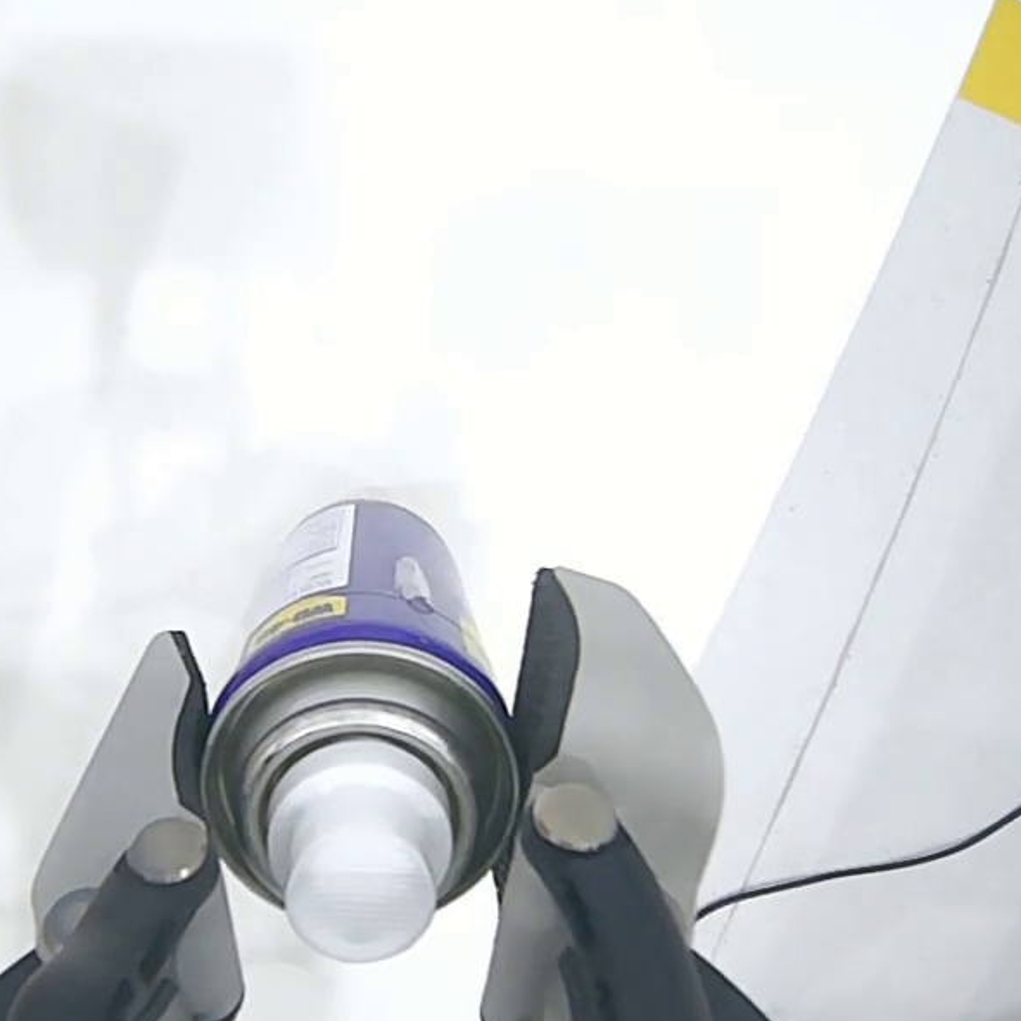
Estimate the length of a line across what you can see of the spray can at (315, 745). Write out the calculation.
Real size ≈ 3.7 cm
Edges: (204, 784), (495, 684)
Size in pixels = √((495 - 204)² + (784 - 684)²) = 308 px
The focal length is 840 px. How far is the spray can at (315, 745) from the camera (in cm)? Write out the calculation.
Distance from the camera = focal length × real size / size in pixels = 840 × 3.7 / 308 = 10.1 cm
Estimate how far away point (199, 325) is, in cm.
18.9
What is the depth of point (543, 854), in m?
0.08
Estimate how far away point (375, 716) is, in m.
0.10
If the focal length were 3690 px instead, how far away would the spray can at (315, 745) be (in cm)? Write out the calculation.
Distance from the camera = focal length × real size / size in pixels = 3690 × 3.7 / 308 = 44.3 cm
